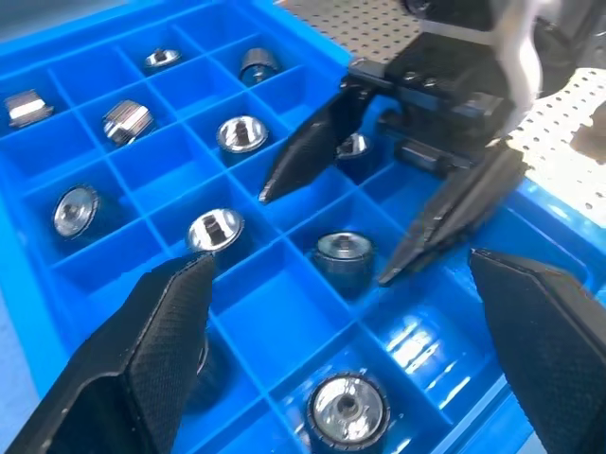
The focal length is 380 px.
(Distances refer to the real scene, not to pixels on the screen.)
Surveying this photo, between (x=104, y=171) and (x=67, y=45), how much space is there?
118 mm

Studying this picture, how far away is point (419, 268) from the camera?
0.514 ft

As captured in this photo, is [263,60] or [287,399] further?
[263,60]

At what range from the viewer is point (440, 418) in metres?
0.15

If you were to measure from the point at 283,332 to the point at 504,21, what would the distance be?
0.17 metres

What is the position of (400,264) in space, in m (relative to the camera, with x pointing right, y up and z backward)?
(0.039, -0.014, -0.150)

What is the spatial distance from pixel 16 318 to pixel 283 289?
4.83 inches

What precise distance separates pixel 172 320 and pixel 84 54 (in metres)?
0.29

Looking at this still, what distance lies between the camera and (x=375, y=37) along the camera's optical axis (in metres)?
0.38

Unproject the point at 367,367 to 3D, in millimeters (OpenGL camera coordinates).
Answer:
(32, -69, -185)

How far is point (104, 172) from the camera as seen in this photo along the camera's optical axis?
0.762 feet

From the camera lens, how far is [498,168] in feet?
0.52

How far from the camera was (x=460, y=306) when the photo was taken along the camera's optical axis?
0.620 ft

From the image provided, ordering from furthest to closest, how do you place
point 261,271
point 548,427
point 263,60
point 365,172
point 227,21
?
point 227,21
point 263,60
point 365,172
point 261,271
point 548,427

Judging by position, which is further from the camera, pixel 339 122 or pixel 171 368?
pixel 339 122

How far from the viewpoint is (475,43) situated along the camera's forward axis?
0.15 meters

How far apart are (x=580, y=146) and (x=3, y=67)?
0.44 m

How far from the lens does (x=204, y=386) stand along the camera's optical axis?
16.8 cm

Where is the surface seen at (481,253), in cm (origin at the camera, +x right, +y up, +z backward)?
(4.7, -0.6, -9.8)

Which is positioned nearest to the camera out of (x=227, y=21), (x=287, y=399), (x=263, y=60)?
(x=287, y=399)

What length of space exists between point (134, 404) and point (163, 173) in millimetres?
222

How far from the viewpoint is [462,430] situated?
13.8 centimetres

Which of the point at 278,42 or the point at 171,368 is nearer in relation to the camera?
the point at 171,368
